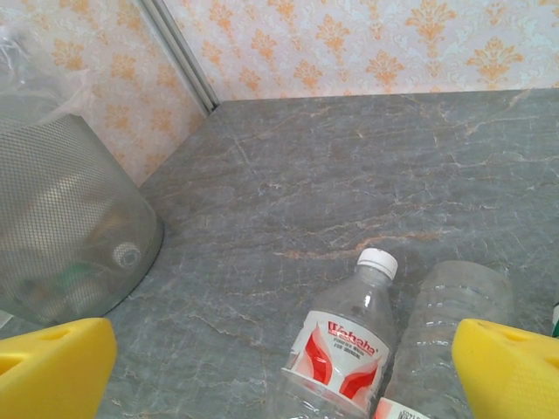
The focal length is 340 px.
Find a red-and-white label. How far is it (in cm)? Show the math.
Pixel: (338, 355)
Opposite edges: (298, 337), (381, 379)
Size in pixels = √((381 − 298)² + (379 − 337)²) = 93 px
Actual size ≈ 6.3 cm
Distance = focal length × actual size ÷ size in pixels = 340 × 6.3 ÷ 93 = 23.0 cm
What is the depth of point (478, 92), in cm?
44.6
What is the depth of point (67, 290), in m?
0.386
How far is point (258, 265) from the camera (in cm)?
38.7
